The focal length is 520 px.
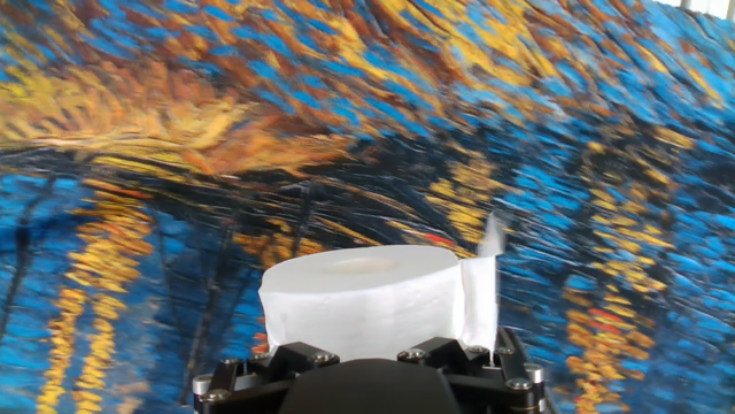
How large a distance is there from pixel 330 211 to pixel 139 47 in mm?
189

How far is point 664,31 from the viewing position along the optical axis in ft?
1.376

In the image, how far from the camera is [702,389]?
41.9 cm

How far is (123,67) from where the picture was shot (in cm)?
39.2

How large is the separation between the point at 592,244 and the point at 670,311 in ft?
0.275

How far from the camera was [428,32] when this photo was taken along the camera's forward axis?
0.407 m

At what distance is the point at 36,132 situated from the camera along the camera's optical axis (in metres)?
0.388

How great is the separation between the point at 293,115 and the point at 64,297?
8.61 inches

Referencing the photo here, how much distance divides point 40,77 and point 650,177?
0.478 meters

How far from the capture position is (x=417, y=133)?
406 mm

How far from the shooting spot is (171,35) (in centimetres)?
39.4

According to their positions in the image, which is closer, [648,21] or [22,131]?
[22,131]

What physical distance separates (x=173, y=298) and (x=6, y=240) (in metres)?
0.131

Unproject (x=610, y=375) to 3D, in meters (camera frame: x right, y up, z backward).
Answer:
(0.190, -0.128, -0.415)

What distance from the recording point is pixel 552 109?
41.3 cm

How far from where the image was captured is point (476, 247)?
409mm

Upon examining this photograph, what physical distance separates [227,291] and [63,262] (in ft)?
0.404

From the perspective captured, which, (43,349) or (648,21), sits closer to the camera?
(43,349)

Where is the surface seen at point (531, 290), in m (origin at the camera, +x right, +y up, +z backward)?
(0.126, -0.060, -0.411)

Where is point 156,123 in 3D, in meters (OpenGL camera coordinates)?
(-0.163, 0.068, -0.393)
